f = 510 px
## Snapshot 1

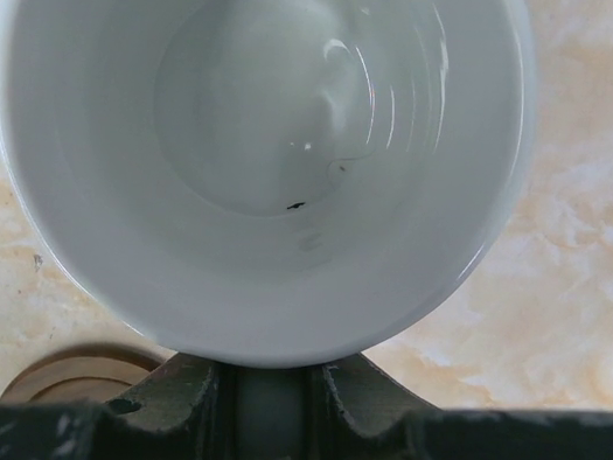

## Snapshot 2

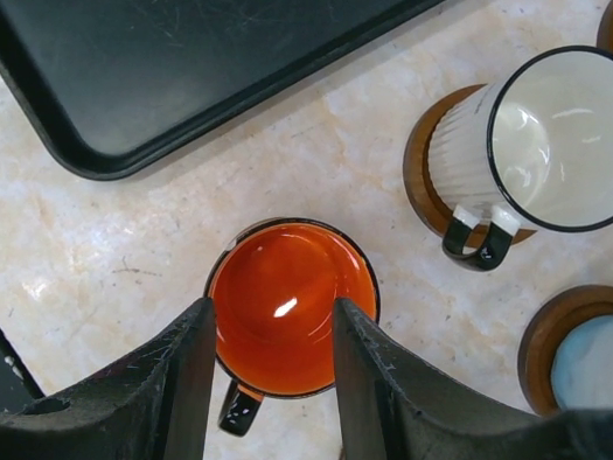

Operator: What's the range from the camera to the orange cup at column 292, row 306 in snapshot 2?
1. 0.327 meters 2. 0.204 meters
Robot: 1
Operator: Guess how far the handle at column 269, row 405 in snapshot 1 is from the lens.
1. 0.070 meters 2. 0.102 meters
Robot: 2
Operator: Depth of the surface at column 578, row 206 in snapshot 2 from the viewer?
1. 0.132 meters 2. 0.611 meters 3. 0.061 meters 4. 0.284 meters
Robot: 4
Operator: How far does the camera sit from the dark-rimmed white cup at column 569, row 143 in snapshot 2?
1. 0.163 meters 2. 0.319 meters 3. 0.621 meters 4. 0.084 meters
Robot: 2
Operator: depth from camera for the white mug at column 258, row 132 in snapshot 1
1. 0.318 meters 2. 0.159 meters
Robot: 2
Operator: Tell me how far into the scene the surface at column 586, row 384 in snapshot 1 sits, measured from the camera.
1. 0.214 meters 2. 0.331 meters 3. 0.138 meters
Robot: 1
